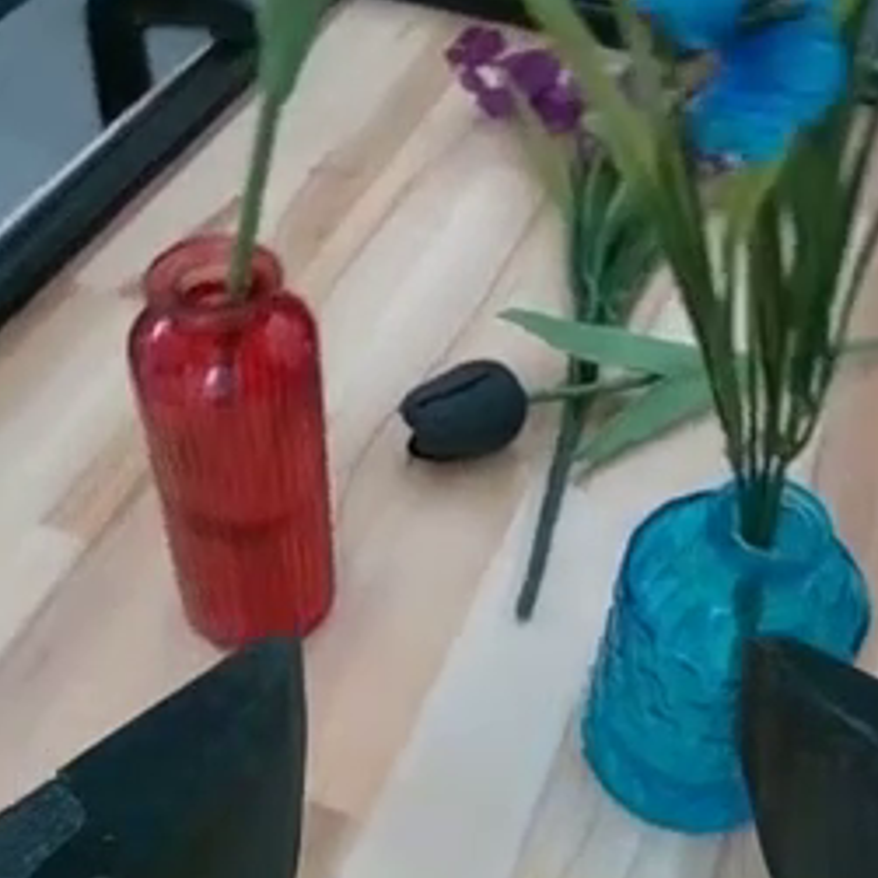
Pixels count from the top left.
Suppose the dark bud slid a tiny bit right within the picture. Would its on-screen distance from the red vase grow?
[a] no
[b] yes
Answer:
[b]
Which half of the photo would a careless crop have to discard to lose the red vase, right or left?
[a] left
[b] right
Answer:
[a]
